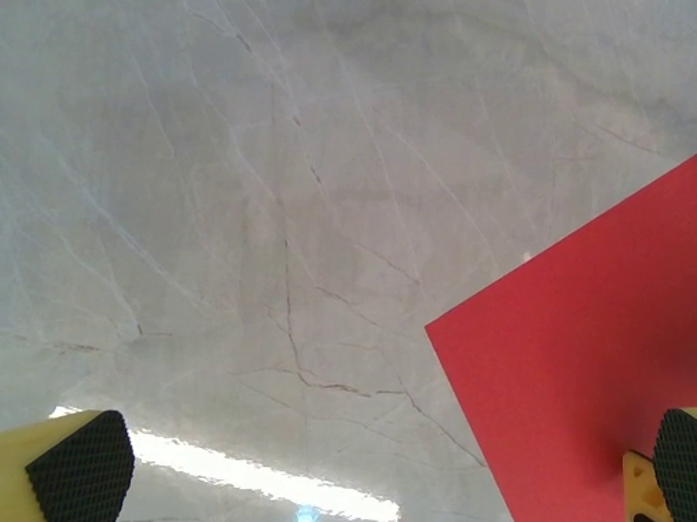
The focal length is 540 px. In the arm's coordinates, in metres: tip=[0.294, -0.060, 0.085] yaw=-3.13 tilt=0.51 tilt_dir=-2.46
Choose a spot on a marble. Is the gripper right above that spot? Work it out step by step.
Marble: at (261, 131)
Where the gripper would land: (292, 323)
Error right in the picture ~ -0.007 m
Error up in the picture ~ 0.054 m
Picture right, in the arm's axes = (cos(yaw), sin(yaw)) = (cos(-3.13), sin(-3.13)) = (-1.000, -0.012)
Picture up, in the arm's axes = (-sin(yaw), cos(yaw)) = (0.012, -1.000)
Move = error right * picture right + error up * picture up = -0.007 * (-1.000, -0.012) + 0.054 * (0.012, -1.000) = (0.008, -0.054) m
Target = tip + move = (0.294, -0.060) + (0.008, -0.054) = (0.302, -0.114) m
Length of the move = sqrt(0.008**2 + (-0.054)**2) = 0.055 m
Lined up (within 0.02 m)? 0.055 >= 0.02, so no
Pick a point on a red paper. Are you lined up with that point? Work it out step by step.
Red paper: at (644, 316)
Where the gripper would land: (292, 323)
Error right in the picture ~ 0.136 m
Error up in the picture ~ -0.015 m
Picture right, in the arm's axes = (cos(yaw), sin(yaw)) = (cos(-3.13), sin(-3.13)) = (-1.000, -0.012)
Picture up, in the arm's axes = (-sin(yaw), cos(yaw)) = (0.012, -1.000)
Move = error right * picture right + error up * picture up = 0.136 * (-1.000, -0.012) + (-0.015) * (0.012, -1.000) = (-0.136, 0.013) m
Target = tip + move = (0.294, -0.060) + (-0.136, 0.013) = (0.158, -0.047) m
Length of the move = sqrt((-0.136)**2 + 0.013**2) = 0.137 m
Lined up (within 0.02 m)? 0.137 >= 0.02, so no
